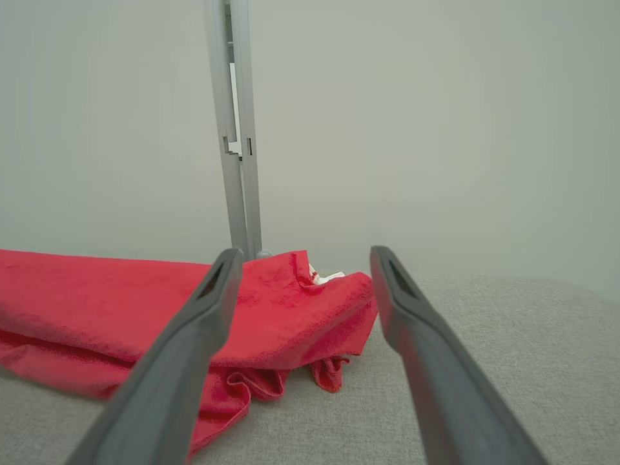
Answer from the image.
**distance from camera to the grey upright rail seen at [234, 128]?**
The range from the camera to the grey upright rail seen at [234, 128] is 66.3cm.

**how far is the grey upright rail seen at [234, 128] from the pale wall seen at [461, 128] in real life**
The grey upright rail seen at [234, 128] lies at a distance from the pale wall seen at [461, 128] of about 45.9cm.

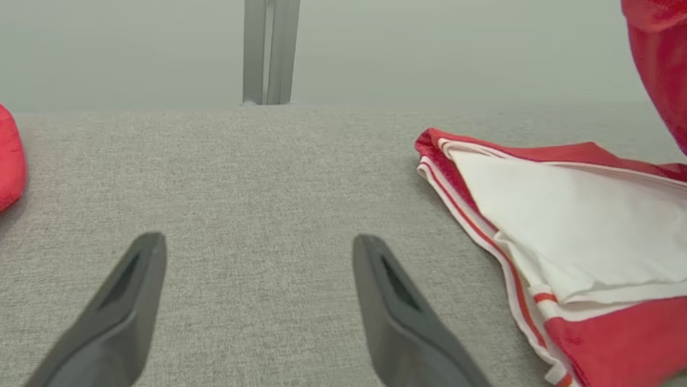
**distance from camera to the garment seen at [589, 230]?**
The range from the camera to the garment seen at [589, 230] is 26.7cm.

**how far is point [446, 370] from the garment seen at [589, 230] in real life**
Point [446, 370] lies at a distance from the garment seen at [589, 230] of about 22.2cm.

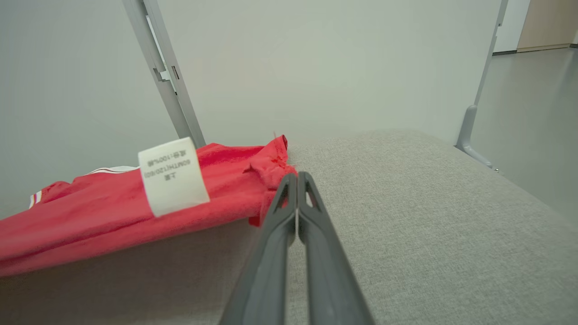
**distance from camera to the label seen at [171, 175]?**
The range from the camera to the label seen at [171, 175] is 10.2cm.

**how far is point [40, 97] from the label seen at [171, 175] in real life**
Point [40, 97] lies at a distance from the label seen at [171, 175] of about 83.2cm.

